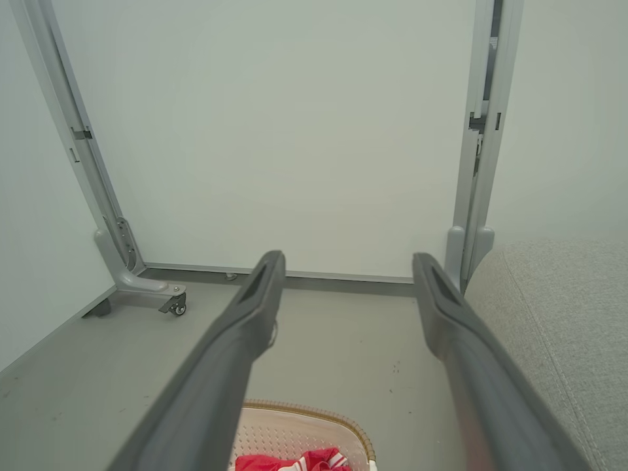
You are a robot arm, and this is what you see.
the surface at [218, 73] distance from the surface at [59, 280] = 24.6 inches
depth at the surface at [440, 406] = 23.6 inches
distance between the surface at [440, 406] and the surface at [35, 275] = 36.1 inches
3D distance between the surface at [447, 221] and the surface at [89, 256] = 36.3 inches
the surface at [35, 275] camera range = 29.5 inches
